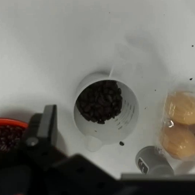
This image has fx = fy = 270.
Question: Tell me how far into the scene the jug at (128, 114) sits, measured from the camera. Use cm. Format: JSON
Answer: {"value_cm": 40.3}

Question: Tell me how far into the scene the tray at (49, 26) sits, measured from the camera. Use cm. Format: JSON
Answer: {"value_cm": 37.8}

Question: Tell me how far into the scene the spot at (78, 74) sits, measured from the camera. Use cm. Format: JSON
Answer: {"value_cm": 40.2}

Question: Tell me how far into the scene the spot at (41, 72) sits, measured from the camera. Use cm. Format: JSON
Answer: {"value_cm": 39.4}

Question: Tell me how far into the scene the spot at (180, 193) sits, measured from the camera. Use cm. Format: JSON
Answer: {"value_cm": 9.4}

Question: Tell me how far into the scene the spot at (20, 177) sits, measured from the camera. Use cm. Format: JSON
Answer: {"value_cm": 11.3}

